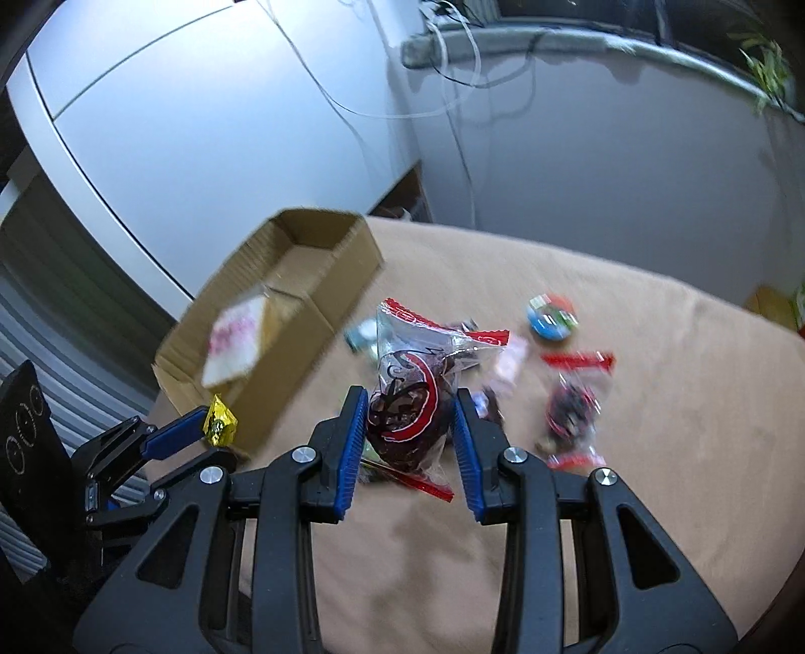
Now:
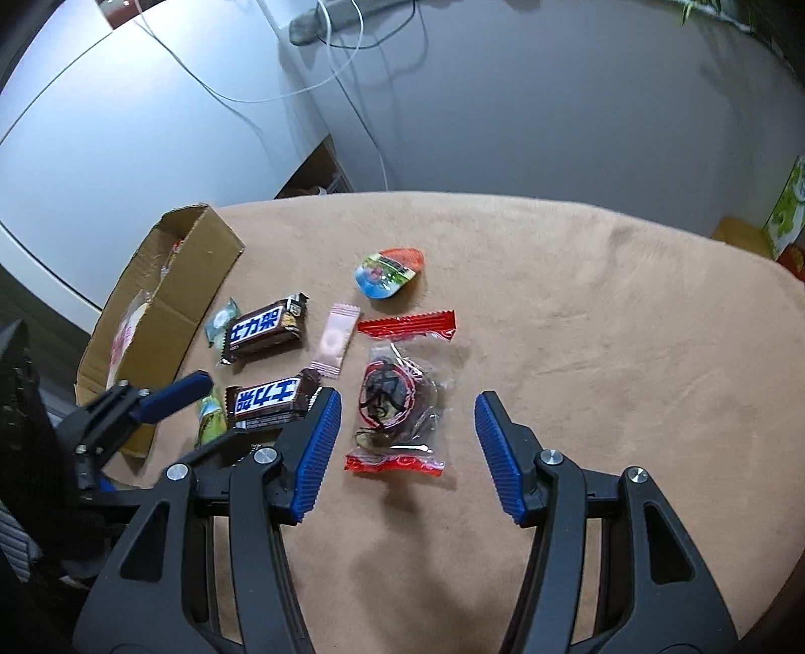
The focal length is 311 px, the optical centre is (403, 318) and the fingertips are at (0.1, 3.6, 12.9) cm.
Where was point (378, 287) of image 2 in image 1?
[549, 328]
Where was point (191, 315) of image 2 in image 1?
[330, 319]
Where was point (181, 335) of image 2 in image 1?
[318, 338]
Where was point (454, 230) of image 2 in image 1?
[591, 288]
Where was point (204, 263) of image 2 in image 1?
[352, 271]
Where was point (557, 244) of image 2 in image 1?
[661, 312]
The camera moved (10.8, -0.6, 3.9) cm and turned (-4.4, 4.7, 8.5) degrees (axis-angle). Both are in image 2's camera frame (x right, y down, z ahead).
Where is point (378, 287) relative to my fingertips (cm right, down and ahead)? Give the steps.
In image 1: (549, 328)
Lens distortion: too large to triangulate
Estimated depth ≈ 18.9 cm
Right of the camera = (x - centre x) × depth / focal length = (378 - 403) × 18.9 / 311 = -1.5 cm
Down from the camera = (y - centre y) × depth / focal length = (287 - 318) × 18.9 / 311 = -1.9 cm
From the fingertips = (right, down, depth) - fingertips = (-1.5, -1.9, 18.9) - (0.1, 3.6, 12.9) = (-1.6, -5.5, 6.0) cm
Between the fingers? no
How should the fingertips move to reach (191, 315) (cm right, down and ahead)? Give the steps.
In image 1: (330, 319)
Lens distortion: too large to triangulate
Estimated depth ≈ 24.4 cm
Right of the camera ≈ -20.1 cm
Down from the camera ≈ -0.3 cm
From the fingertips = (right, down, depth) - fingertips = (-20.1, -0.3, 24.4) - (0.1, 3.6, 12.9) = (-20.2, -3.9, 11.5) cm
Between the fingers? no
